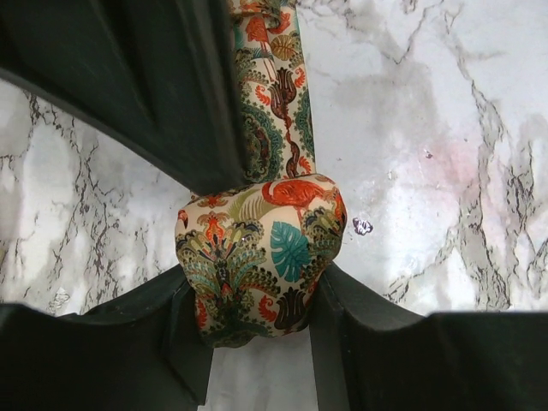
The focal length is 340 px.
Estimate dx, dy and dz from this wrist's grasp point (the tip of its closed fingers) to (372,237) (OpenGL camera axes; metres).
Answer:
(0.051, 0.006, -0.007)

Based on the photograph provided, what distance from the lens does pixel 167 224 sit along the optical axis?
6.13 inches

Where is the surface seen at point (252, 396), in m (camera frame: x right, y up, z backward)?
(-0.010, -0.078, -0.139)

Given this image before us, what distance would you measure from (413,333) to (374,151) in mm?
142

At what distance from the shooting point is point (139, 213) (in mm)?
156

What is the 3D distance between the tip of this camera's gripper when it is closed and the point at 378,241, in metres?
0.054

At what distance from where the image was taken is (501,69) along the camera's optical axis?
174mm

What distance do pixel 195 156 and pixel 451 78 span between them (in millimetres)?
143

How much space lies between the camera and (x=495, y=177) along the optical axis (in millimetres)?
163

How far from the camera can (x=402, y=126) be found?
167 mm

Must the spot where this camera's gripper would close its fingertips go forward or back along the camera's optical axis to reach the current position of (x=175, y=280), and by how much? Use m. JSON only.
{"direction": "back", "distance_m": 0.049}

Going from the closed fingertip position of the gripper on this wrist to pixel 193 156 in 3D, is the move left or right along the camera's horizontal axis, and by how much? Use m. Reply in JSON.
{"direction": "left", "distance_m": 0.020}

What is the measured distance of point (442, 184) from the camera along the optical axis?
16.2 cm

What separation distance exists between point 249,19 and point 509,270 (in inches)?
6.34

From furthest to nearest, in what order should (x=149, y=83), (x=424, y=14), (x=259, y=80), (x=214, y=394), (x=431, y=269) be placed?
(x=424, y=14), (x=431, y=269), (x=259, y=80), (x=149, y=83), (x=214, y=394)

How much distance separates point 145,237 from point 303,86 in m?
0.098

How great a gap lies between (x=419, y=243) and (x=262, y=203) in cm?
9.3

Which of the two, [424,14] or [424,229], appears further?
[424,14]

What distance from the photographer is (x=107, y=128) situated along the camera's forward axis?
10.1cm

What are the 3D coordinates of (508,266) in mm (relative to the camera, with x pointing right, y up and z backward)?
(108, -27, -155)

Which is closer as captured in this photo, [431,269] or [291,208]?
[291,208]

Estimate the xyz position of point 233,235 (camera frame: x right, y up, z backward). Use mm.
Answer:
(-12, -7, -95)

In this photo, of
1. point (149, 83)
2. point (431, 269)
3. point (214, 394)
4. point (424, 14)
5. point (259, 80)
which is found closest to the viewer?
point (214, 394)

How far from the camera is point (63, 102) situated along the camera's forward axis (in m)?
0.095

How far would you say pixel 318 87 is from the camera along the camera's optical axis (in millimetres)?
170

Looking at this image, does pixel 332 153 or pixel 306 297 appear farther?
pixel 332 153

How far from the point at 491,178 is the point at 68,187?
0.204 m
